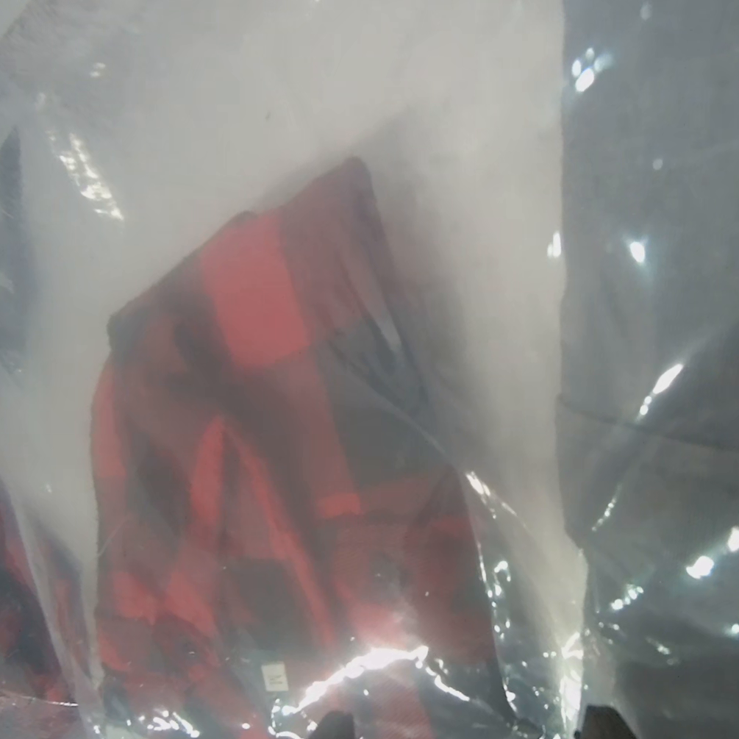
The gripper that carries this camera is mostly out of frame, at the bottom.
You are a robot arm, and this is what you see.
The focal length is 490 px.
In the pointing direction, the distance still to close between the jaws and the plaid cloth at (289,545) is 5 cm.
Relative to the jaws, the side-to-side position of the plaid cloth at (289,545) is 3 cm to the left.
